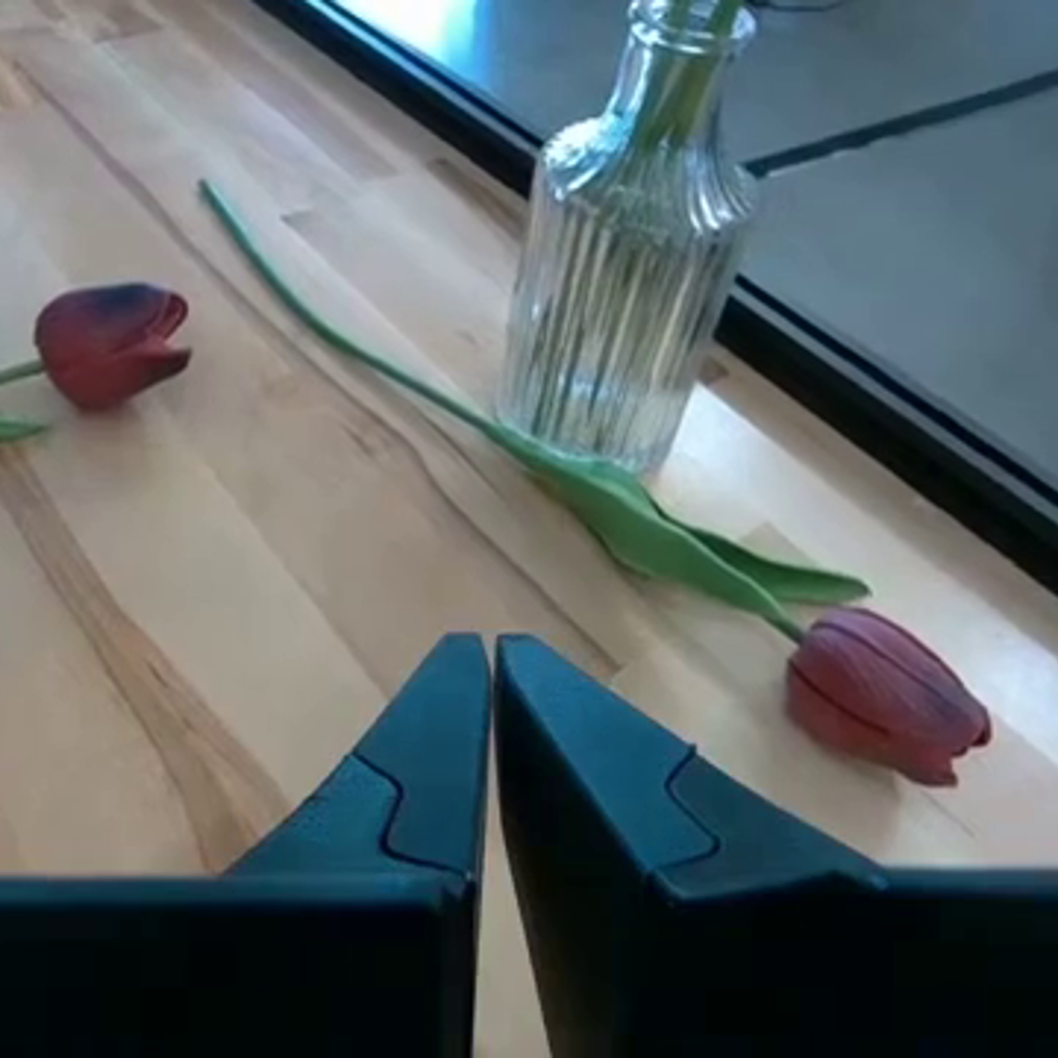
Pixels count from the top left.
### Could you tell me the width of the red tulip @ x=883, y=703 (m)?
0.030 m.

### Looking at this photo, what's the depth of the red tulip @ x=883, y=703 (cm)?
21.6 cm.

